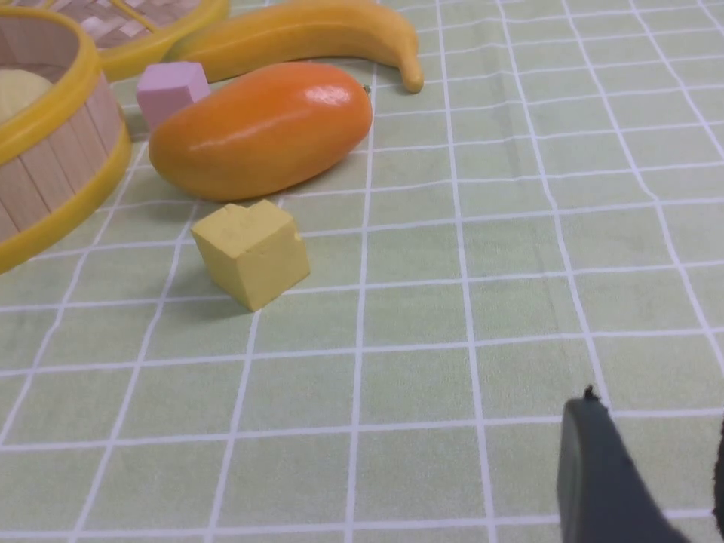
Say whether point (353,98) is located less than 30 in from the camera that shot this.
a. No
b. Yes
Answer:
b
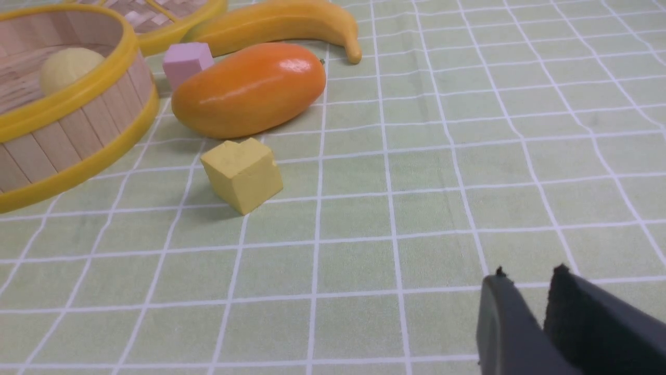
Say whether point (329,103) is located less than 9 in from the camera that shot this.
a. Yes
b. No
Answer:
b
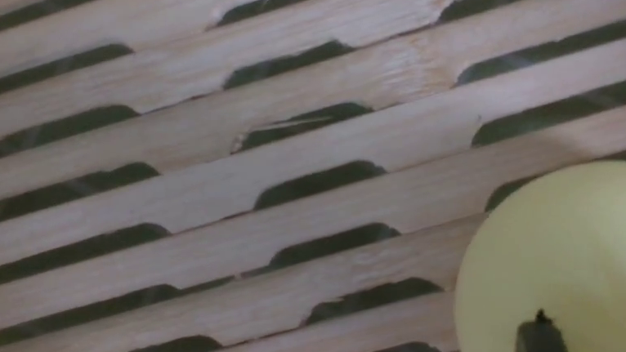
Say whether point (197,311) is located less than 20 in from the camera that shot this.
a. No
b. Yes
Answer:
b
